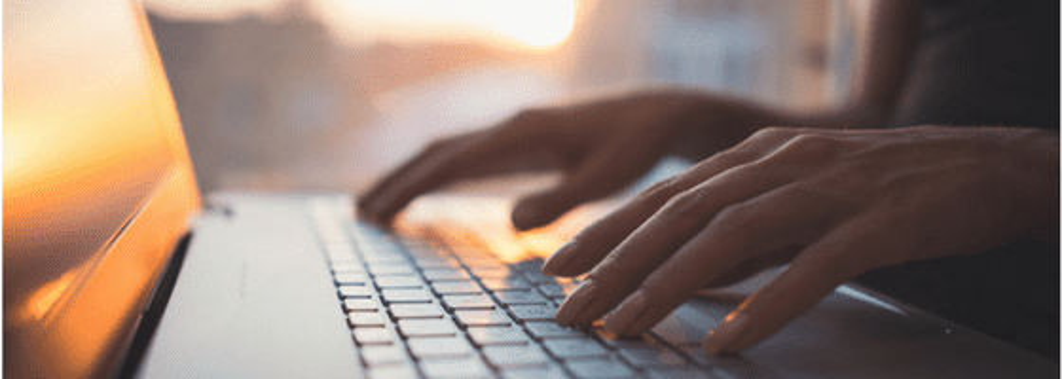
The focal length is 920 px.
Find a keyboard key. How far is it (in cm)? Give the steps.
Position in the image: (651, 357)
Endpoints: (621, 355), (685, 360)
Span in pixels = √((685 - 621)² + (360 - 355)²) = 64 px
Actual span ≈ 1.7 cm
Depth = focal length · actual span / span in pixels = 920 · 1.7 / 64 = 24.4 cm
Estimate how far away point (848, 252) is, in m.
0.260
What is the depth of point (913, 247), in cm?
26.9
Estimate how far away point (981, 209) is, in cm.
27.4
